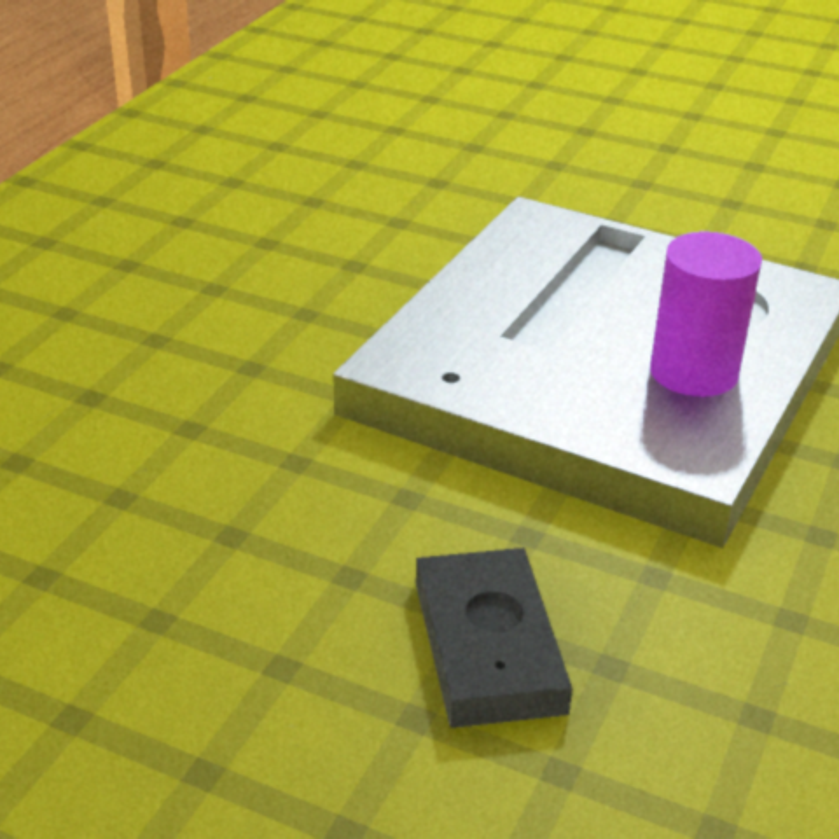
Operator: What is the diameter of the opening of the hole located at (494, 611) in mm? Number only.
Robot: 22
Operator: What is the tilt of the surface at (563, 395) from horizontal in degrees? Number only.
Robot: 0
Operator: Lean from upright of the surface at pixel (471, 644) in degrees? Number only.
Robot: 90
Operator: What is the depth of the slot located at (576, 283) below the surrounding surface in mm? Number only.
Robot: 10
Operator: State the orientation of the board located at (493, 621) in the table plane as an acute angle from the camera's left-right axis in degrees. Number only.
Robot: 80
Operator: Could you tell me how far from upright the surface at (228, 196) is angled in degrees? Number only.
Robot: 90
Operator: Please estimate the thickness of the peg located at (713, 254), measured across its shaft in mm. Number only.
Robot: 41
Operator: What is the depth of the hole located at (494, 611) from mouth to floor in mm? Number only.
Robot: 4
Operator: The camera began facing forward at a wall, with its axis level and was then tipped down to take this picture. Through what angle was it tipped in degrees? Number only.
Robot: 37
